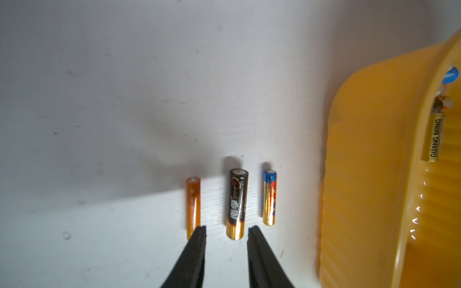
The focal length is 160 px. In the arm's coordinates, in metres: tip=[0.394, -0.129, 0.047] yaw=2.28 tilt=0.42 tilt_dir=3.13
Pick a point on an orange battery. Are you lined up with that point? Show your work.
Orange battery: at (192, 182)
Where the gripper would land: (216, 203)
Offset right in the picture ≈ -0.017 m
Offset up in the picture ≈ 0.021 m
Picture right, in the arm's axes = (cos(yaw), sin(yaw)) = (cos(2.28), sin(2.28)) = (-0.651, 0.759)
Picture up, in the arm's axes = (-sin(yaw), cos(yaw)) = (-0.759, -0.651)
Move = offset right × picture right + offset up × picture up = -0.017 × (-0.651, 0.759) + 0.021 × (-0.759, -0.651) = (-0.005, -0.027) m
New position = tip + move = (0.394, -0.129) + (-0.005, -0.027) = (0.389, -0.156) m
Distance to move = √((-0.005)² + (-0.027)²) = 0.027 m
Lined up (within 0.02 m)? 0.027 ≥ 0.02, so no
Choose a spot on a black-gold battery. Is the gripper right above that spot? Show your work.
Black-gold battery: at (237, 174)
Where the gripper would land: (216, 203)
Offset right in the picture ≈ 0.014 m
Offset up in the picture ≈ 0.025 m
Picture right, in the arm's axes = (cos(yaw), sin(yaw)) = (cos(2.28), sin(2.28)) = (-0.651, 0.759)
Picture up, in the arm's axes = (-sin(yaw), cos(yaw)) = (-0.759, -0.651)
Move = offset right × picture right + offset up × picture up = 0.014 × (-0.651, 0.759) + 0.025 × (-0.759, -0.651) = (-0.028, -0.006) m
New position = tip + move = (0.394, -0.129) + (-0.028, -0.006) = (0.366, -0.135) m
Distance to move = √((-0.028)² + (-0.006)²) = 0.029 m
Lined up (within 0.02 m)? 0.029 ≥ 0.02, so no
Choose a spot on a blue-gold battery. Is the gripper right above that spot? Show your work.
Blue-gold battery: at (269, 173)
Where the gripper would land: (216, 203)
Offset right in the picture ≈ 0.041 m
Offset up in the picture ≈ 0.022 m
Picture right, in the arm's axes = (cos(yaw), sin(yaw)) = (cos(2.28), sin(2.28)) = (-0.651, 0.759)
Picture up, in the arm's axes = (-sin(yaw), cos(yaw)) = (-0.759, -0.651)
Move = offset right × picture right + offset up × picture up = 0.041 × (-0.651, 0.759) + 0.022 × (-0.759, -0.651) = (-0.043, 0.017) m
New position = tip + move = (0.394, -0.129) + (-0.043, 0.017) = (0.351, -0.112) m
Distance to move = √((-0.043)² + 0.017²) = 0.046 m
Lined up (within 0.02 m)? 0.046 ≥ 0.02, so no
